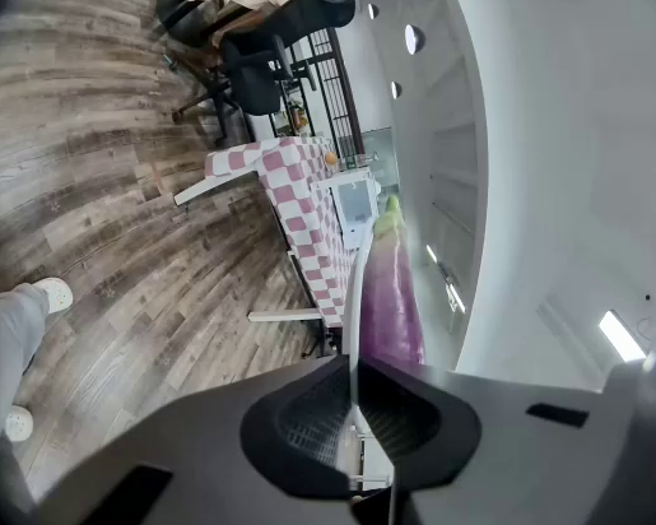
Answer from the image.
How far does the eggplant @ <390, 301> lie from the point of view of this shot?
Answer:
12 cm
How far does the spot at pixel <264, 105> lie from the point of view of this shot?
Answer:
102 cm
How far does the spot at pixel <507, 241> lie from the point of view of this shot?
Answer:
166 cm
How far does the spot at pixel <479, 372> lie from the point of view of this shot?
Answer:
312 cm
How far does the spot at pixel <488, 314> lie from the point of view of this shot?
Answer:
226 cm
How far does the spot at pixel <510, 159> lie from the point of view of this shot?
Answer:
124 cm
